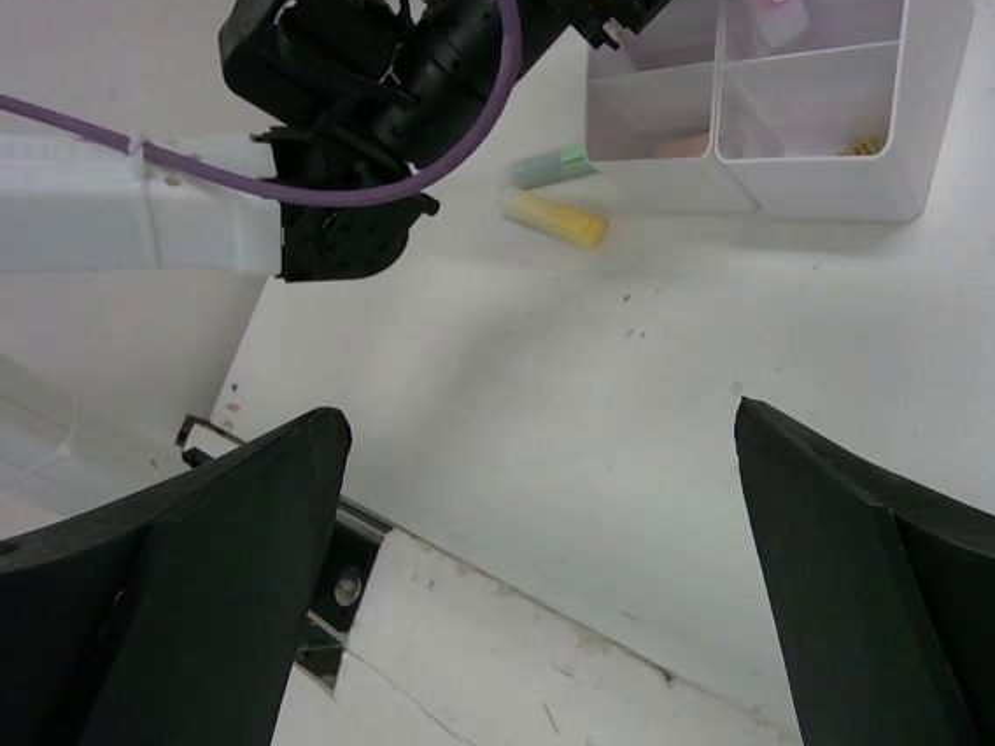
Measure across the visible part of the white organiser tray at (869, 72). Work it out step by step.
Actual size ≈ 20.9 cm
Opposite edges: (594, 52), (958, 65)
Size in the image = √((958 − 594)² + (65 − 52)²) = 364 px
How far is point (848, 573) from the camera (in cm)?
9.0
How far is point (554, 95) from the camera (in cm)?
60.0
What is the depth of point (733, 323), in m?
0.42
